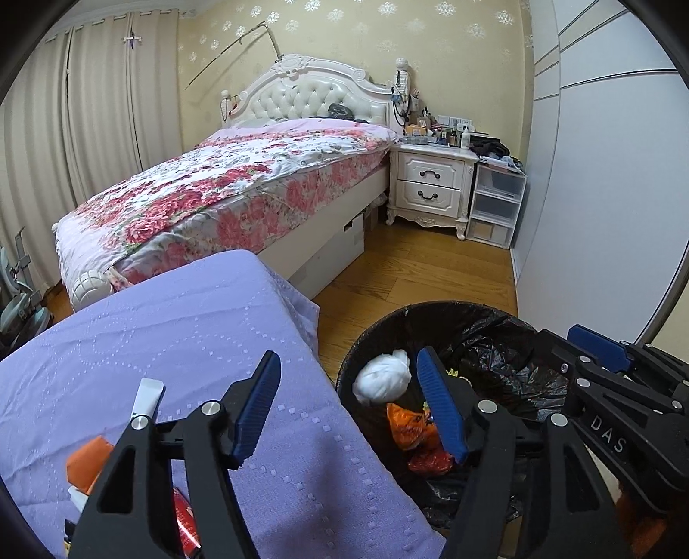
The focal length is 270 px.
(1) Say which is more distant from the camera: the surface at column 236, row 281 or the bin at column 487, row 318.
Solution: The bin at column 487, row 318
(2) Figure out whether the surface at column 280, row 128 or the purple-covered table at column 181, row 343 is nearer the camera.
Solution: The purple-covered table at column 181, row 343
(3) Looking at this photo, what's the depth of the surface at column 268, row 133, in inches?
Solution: 61.6 in
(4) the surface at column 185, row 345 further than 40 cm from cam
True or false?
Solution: False
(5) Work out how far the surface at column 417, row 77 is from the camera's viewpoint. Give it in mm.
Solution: 1385 mm
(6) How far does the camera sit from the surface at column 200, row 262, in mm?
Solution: 292 mm
